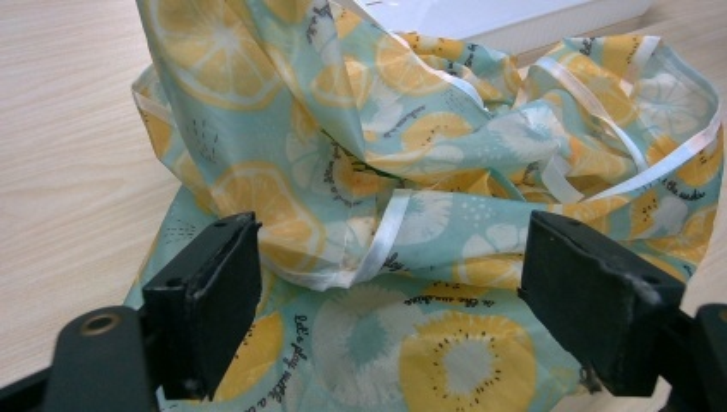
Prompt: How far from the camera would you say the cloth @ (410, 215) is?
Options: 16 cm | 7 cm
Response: 16 cm

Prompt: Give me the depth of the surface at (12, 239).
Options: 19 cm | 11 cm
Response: 19 cm

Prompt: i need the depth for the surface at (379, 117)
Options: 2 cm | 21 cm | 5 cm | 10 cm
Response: 21 cm

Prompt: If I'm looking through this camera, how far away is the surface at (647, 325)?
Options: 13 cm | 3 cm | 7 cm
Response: 7 cm

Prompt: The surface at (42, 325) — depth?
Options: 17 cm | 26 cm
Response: 17 cm

